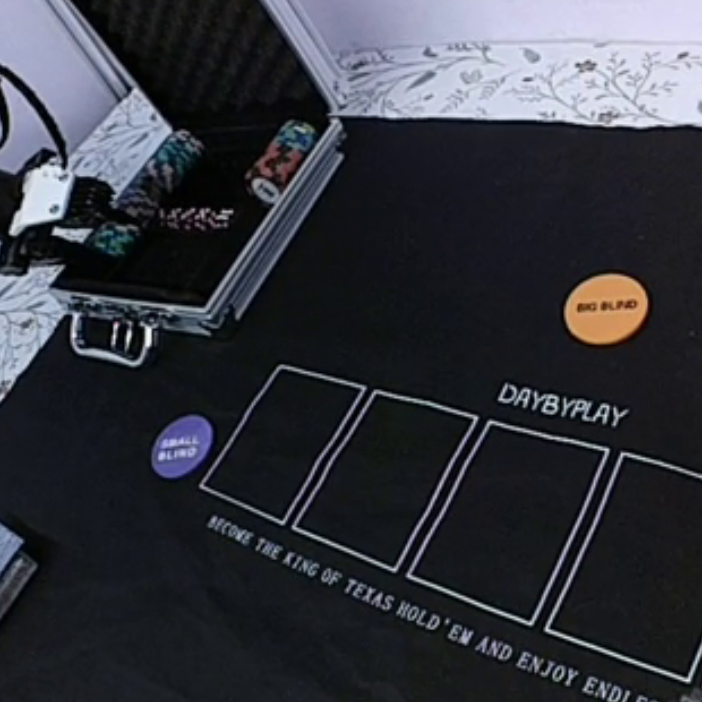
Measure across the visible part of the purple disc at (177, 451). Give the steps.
Real span ≈ 4.6 cm
Edges: (157, 472), (207, 422)
Span in the image = sqrt((207 - 157)^2 + (472 - 422)^2) = 71 px
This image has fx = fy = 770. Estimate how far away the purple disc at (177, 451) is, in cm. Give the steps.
Depth = focal length * real span / span in the image = 770 * 4.6 / 71 = 49.9 cm
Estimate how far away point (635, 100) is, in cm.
51.0
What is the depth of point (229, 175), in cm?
65.3
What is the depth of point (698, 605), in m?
0.295
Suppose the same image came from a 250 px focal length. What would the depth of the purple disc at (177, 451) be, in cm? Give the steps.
Depth = focal length * real span / span in the image = 250 * 4.6 / 71 = 16.2 cm
